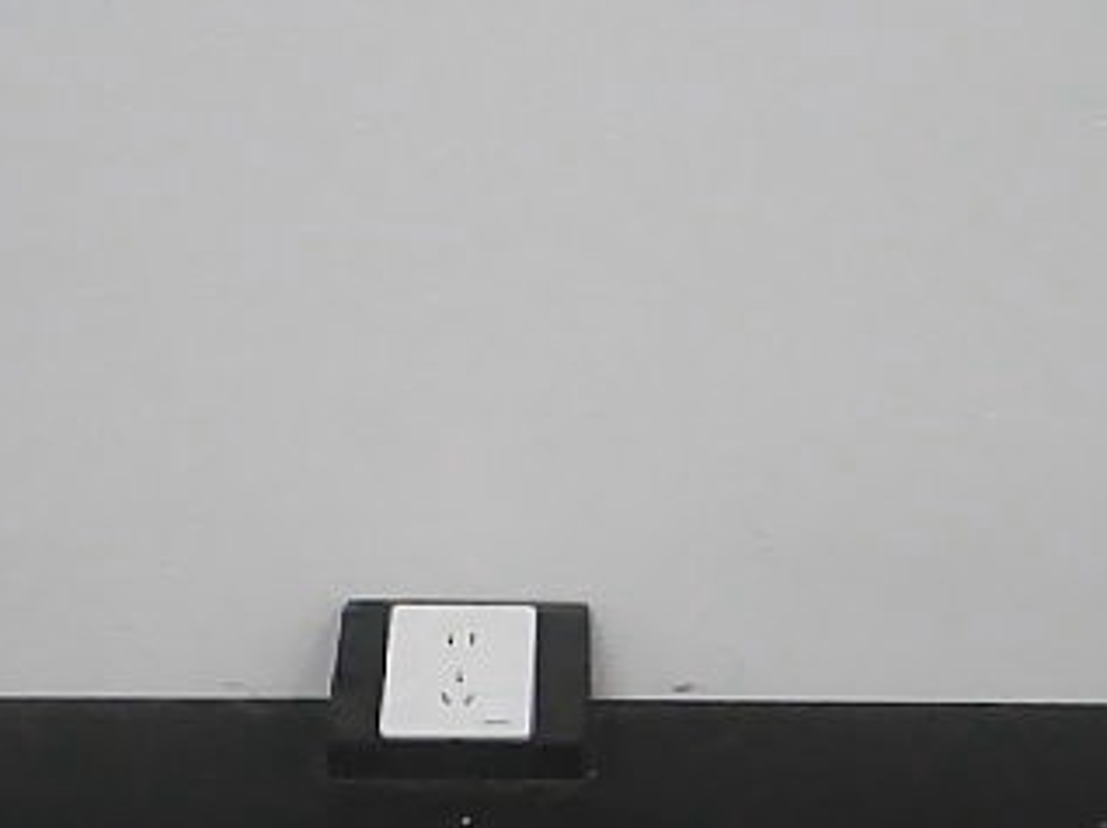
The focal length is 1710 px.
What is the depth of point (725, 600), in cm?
102.2
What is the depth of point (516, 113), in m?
0.901
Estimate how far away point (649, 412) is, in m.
0.978
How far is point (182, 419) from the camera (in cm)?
97.1
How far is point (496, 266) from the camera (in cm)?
93.9
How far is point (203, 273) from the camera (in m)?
0.938
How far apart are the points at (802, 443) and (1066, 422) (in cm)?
15.0
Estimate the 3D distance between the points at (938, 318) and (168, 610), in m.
0.481
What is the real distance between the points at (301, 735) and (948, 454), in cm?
41.6
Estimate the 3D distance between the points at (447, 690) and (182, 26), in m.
0.382
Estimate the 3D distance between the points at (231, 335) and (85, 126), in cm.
13.2
